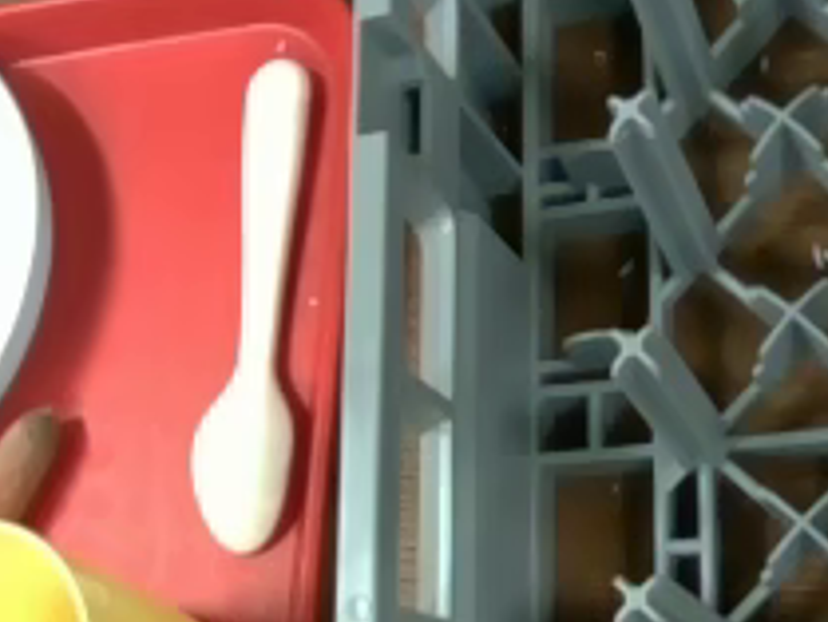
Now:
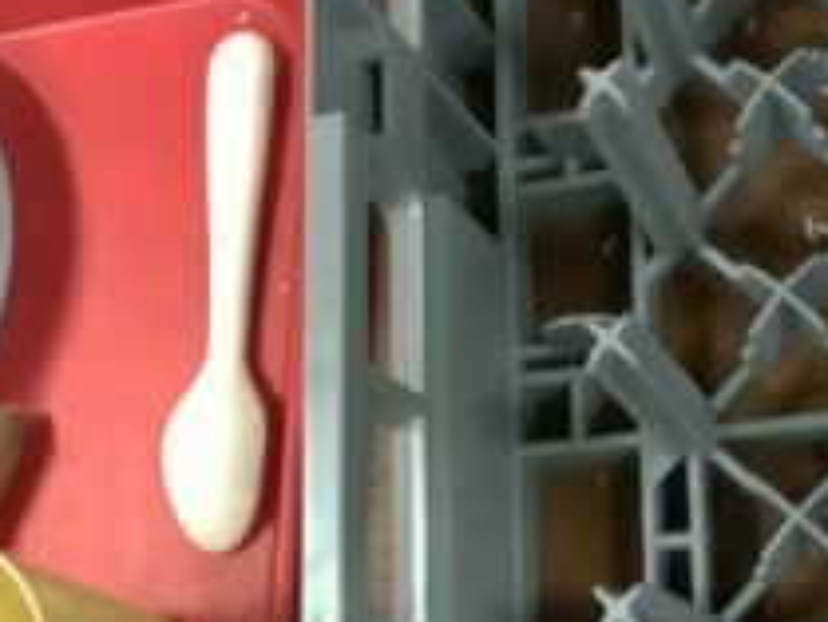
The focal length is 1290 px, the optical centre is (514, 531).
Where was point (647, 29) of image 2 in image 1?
[668, 65]
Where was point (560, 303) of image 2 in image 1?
[580, 320]
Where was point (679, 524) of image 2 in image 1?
[689, 532]
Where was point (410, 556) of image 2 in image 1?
[435, 553]
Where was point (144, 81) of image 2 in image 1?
[185, 104]
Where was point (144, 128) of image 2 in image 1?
[182, 148]
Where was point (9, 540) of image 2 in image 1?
[45, 534]
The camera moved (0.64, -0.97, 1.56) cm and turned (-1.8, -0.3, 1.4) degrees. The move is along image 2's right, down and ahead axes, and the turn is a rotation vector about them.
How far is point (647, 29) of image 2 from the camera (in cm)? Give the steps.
Same point in image 1: (668, 65)
Lens distortion: small
Corrected for the turn = (668, 65) rotated by (1.8, 0.3, -1.4) degrees = (665, 15)
Parallax in x = 665 - 647 = 18 px
Pixels from centre = 665 - 514 = 151 px
Depth = (focal length × move right - pixels from centre × move ahead) / parallax = (1290 × 0.64 - 151 × 1.56) / 18 = (825.6 - 235.56) / 18 = 590.04 / 18 = 32.8 cm
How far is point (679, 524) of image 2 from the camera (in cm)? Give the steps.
Same point in image 1: (689, 532)
Lens distortion: small
Corrected for the turn = (689, 532) rotated by (1.8, 0.3, -1.4) degrees = (695, 487)
Parallax in y = 487 - 524 = -37 px
Pixels from centre = 487 - 531 = -44 px
Depth = (focal length × move down - pixels from centre × move ahead) / parallax = (1290 × (-0.97) - (-44) × 1.56) / (-37) = (-1251.3 - (-68.64)) / (-37) = -1182.66 / (-37) = 32.0 cm
